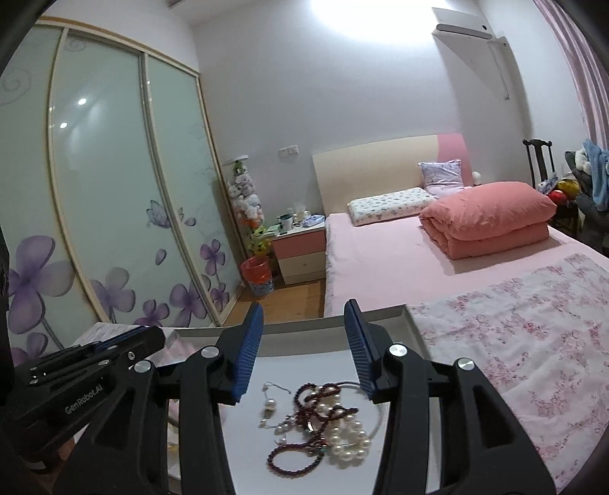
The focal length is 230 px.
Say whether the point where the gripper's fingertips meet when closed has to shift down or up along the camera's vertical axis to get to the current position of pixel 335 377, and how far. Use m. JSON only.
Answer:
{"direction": "down", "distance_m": 0.095}

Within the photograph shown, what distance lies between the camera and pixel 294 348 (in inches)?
10.31

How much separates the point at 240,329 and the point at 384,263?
1.033 meters

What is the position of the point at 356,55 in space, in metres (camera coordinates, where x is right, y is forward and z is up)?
(0.471, 1.568, 1.751)

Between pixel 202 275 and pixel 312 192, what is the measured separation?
1161 millimetres

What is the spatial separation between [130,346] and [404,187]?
6.838 feet

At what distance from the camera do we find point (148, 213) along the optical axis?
115.7 centimetres

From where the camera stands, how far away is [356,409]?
156mm

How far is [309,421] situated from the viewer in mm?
160

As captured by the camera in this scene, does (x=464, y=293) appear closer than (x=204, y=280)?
Yes

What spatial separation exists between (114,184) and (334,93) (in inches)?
71.83

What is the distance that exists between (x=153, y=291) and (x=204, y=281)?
479 millimetres

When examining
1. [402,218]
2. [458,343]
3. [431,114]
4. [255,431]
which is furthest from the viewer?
[431,114]

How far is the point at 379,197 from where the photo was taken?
1.797 metres

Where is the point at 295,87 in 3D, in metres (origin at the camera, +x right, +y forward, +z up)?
(-0.081, 1.748, 1.423)

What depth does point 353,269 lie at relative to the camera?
1.078 meters

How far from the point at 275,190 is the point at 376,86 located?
4.450 feet

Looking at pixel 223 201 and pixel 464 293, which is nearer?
pixel 464 293

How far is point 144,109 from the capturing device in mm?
1090

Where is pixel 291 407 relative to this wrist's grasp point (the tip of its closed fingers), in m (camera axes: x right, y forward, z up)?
(-0.013, 0.055, -0.115)

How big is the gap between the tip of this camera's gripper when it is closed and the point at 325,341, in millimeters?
149

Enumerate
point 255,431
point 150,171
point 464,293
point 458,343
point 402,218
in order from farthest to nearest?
point 402,218 → point 150,171 → point 464,293 → point 458,343 → point 255,431

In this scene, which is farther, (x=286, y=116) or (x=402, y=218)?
(x=286, y=116)

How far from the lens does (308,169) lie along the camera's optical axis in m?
1.993

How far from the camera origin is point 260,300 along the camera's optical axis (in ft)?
6.163

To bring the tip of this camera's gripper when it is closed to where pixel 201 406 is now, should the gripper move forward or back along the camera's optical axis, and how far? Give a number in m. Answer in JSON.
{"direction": "back", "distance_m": 0.080}

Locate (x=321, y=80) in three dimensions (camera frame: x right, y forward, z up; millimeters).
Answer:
(149, 1701, 1484)
